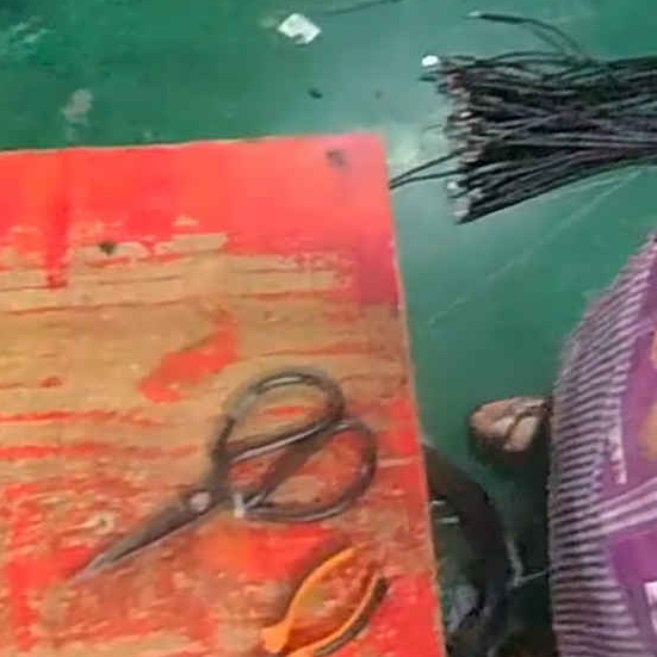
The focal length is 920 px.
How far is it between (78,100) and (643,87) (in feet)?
3.389

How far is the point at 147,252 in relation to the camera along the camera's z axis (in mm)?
740

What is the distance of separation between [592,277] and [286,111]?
62.6 centimetres

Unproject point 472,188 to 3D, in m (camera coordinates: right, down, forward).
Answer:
(0.253, -0.244, 1.621)

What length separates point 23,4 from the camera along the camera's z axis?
1779mm

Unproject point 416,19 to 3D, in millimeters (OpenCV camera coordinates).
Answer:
(169, -587, 1779)

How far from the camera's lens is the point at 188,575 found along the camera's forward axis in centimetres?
63.5

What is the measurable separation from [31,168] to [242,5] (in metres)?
1.143

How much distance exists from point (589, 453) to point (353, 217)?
0.268m

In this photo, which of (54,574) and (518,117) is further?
(518,117)

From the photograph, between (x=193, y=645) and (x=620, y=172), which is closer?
(x=193, y=645)

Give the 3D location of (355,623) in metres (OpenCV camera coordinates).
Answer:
(0.018, 0.199, 0.615)

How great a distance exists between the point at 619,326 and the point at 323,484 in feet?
0.882

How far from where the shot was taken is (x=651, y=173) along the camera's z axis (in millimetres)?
1629

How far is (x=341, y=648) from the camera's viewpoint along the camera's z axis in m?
0.606

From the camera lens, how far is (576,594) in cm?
75.2

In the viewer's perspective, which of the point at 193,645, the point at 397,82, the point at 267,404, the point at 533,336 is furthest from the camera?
the point at 397,82

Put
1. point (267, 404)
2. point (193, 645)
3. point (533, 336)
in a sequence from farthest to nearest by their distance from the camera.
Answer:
point (533, 336) → point (267, 404) → point (193, 645)

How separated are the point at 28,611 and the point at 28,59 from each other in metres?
1.344

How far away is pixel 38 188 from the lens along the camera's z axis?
2.504 feet

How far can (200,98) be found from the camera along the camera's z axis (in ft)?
5.681

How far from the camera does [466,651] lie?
1291 mm
